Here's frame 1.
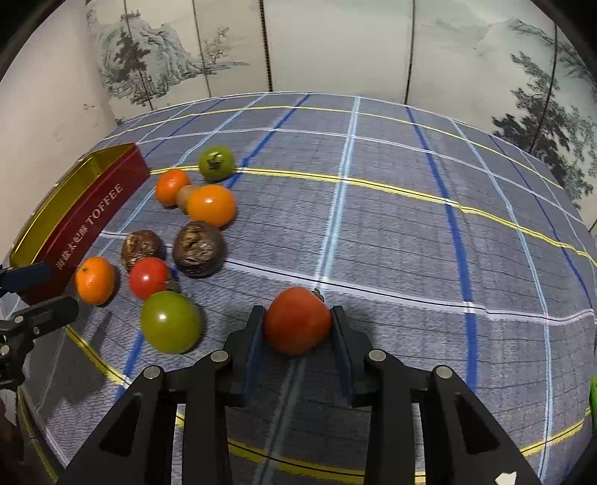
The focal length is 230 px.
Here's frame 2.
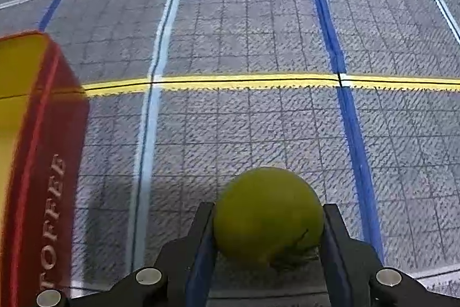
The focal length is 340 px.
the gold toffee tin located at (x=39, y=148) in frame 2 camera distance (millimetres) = 114
